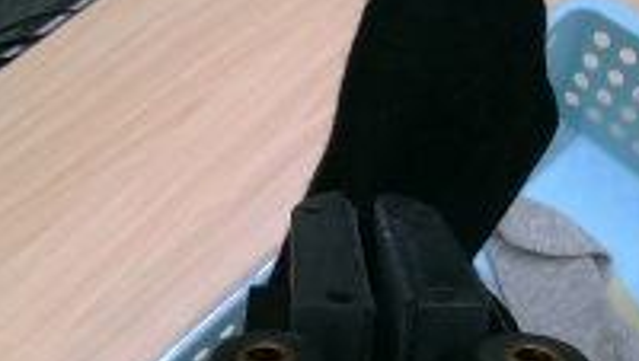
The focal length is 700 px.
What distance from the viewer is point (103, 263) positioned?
0.387 metres

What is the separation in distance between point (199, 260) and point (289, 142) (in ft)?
0.289

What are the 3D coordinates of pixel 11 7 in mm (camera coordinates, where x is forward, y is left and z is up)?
(1352, 588, 326)

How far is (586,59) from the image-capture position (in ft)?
1.179

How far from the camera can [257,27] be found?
1.495 feet

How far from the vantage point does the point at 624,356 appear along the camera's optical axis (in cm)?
31.3

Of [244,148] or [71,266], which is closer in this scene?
[71,266]

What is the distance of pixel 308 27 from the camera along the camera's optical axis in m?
0.453

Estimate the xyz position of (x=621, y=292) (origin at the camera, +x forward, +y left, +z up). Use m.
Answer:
(0.352, -0.155, -0.058)

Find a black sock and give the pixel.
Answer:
[445, 75]

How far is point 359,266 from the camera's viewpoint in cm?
9.5

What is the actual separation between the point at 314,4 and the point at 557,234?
0.708ft

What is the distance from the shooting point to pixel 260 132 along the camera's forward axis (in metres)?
0.419

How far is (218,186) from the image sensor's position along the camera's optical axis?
1.325 ft

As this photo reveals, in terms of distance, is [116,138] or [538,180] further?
[116,138]

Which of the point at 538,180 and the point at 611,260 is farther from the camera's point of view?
the point at 538,180

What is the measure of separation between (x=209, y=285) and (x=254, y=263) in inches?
1.07

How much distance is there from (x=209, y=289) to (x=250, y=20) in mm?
182
